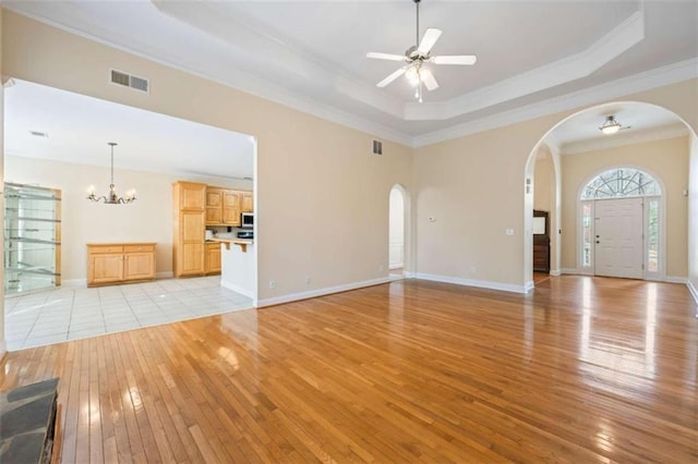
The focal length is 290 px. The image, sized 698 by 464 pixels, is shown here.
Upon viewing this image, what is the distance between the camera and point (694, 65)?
12.7ft

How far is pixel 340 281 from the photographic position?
5.66 metres

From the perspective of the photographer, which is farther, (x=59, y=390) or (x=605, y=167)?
(x=605, y=167)

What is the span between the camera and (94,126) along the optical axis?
177 inches

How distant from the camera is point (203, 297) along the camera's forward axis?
17.3 feet

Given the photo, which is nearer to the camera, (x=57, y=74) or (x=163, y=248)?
(x=57, y=74)

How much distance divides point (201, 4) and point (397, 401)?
4440 millimetres

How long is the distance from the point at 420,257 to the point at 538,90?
4.03m

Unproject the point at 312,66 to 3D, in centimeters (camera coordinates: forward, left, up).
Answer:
(436, 55, 251)

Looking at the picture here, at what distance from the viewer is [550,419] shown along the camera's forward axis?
6.17ft

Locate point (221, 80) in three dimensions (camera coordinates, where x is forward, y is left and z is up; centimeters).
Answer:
(406, 179, 215)

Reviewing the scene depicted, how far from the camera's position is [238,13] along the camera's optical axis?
3.40 metres

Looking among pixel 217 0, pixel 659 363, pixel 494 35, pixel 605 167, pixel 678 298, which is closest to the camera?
pixel 659 363

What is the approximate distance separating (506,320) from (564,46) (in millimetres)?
3929

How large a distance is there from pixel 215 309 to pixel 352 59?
14.4 ft

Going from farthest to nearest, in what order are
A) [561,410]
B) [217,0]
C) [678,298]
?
[678,298] > [217,0] > [561,410]

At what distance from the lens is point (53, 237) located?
635 cm

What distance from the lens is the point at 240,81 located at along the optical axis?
13.8 ft

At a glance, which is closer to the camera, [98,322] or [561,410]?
[561,410]

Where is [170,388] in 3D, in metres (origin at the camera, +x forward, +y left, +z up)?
(2.27, 1.41, -1.24)

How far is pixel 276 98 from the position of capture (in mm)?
4656

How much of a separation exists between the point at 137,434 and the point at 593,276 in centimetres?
956

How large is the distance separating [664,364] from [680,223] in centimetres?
611
